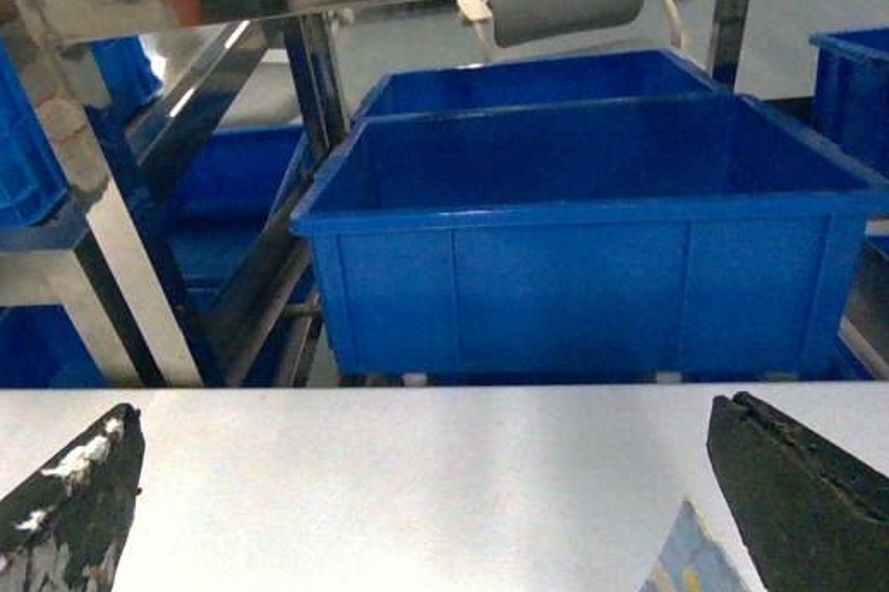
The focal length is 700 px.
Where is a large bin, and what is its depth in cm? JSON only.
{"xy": [682, 232], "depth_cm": 55.3}
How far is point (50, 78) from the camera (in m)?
0.459
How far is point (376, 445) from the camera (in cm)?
54.5
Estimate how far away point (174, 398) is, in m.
0.621
